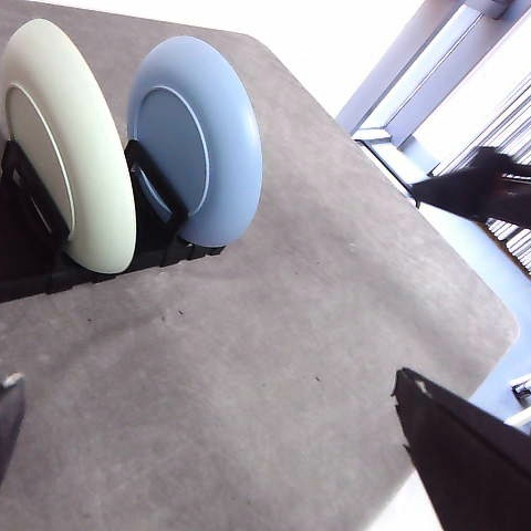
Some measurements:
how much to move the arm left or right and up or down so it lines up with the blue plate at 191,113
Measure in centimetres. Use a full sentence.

The alignment correction needed for the blue plate at 191,113 in the gripper's frame is 1.7cm left and 4.4cm up.

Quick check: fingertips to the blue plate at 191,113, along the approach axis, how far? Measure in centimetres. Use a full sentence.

The fingertips would come level with the blue plate at 191,113 after a forward move of 33.5cm.

